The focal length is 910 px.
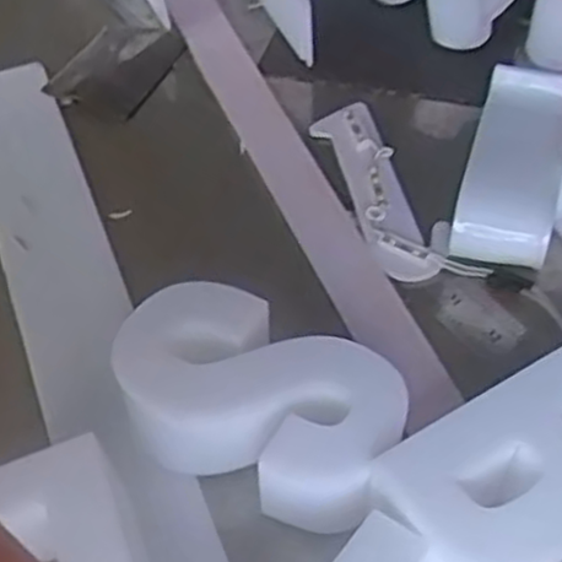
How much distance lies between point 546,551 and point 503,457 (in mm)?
34

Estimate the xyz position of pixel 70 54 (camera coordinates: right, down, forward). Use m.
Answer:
(-0.124, -0.133, 0.550)

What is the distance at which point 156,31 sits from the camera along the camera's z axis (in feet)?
1.817

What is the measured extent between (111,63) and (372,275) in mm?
213

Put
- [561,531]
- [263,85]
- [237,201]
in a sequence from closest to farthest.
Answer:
[561,531] → [237,201] → [263,85]

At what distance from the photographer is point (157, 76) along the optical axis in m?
0.524

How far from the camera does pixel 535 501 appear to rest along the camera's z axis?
0.296 meters

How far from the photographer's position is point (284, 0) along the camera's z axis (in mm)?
542

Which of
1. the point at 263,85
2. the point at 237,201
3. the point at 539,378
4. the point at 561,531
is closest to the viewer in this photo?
the point at 561,531

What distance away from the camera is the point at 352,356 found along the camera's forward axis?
0.342 meters

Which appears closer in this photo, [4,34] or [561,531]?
[561,531]

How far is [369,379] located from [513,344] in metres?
0.090

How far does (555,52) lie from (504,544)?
33.4 centimetres

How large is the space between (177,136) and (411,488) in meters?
0.270

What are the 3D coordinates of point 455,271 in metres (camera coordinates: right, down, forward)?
(0.080, -0.004, 0.419)

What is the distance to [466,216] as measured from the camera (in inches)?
15.85

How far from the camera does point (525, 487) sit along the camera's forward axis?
299 millimetres

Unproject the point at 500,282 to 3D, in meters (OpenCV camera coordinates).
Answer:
(0.099, 0.001, 0.411)

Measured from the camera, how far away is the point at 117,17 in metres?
0.579

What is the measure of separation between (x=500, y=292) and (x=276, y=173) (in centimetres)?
13.3

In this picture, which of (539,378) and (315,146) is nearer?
(539,378)

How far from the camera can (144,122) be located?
0.511m

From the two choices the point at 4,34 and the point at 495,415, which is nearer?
the point at 495,415
